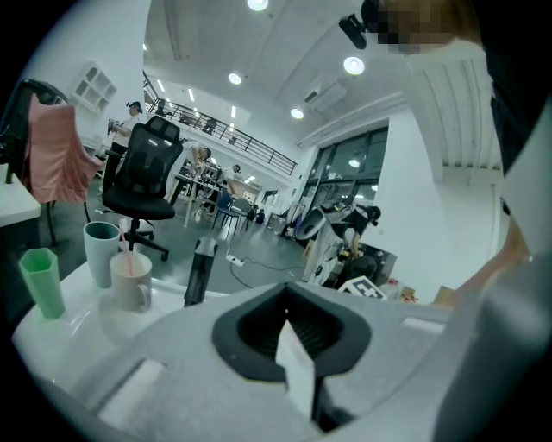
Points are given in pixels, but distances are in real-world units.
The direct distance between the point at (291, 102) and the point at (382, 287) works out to 6.50 meters.
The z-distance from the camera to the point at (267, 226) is 5.83 meters.
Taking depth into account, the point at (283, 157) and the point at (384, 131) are 4.38 meters apart.
